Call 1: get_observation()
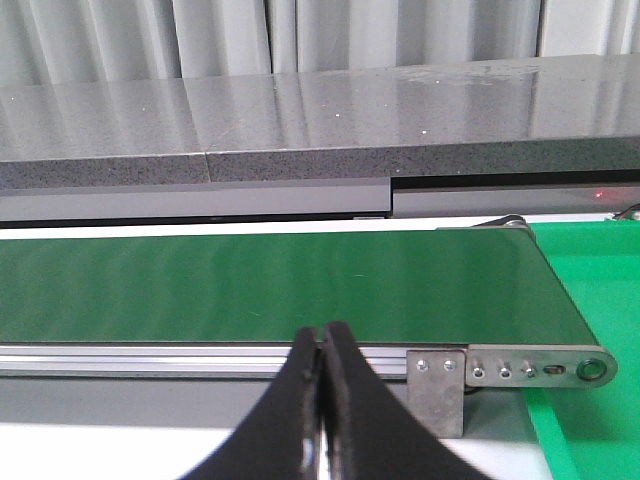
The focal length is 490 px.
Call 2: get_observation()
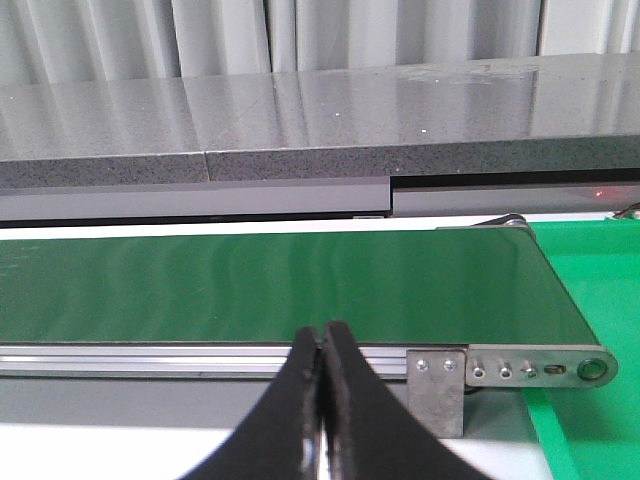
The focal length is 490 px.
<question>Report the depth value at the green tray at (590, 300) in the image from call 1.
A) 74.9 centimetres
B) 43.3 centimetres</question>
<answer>B) 43.3 centimetres</answer>
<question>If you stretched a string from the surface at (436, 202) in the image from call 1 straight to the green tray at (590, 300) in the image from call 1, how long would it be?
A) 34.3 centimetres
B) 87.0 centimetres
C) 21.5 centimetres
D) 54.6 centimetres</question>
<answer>C) 21.5 centimetres</answer>
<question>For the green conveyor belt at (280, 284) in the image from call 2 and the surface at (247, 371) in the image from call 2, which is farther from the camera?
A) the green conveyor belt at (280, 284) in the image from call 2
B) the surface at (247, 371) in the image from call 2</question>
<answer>A) the green conveyor belt at (280, 284) in the image from call 2</answer>
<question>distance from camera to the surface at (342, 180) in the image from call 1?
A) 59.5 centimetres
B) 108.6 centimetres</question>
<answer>A) 59.5 centimetres</answer>
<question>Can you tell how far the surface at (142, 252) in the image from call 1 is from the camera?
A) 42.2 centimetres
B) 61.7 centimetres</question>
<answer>A) 42.2 centimetres</answer>
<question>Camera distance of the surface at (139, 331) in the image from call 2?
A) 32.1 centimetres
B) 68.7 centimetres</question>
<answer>A) 32.1 centimetres</answer>
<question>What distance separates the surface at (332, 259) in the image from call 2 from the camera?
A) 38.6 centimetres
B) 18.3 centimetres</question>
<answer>A) 38.6 centimetres</answer>
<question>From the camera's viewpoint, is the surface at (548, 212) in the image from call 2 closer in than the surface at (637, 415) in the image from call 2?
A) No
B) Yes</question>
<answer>A) No</answer>
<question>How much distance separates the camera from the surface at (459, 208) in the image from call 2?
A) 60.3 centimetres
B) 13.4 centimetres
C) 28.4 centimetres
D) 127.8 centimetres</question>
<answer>A) 60.3 centimetres</answer>
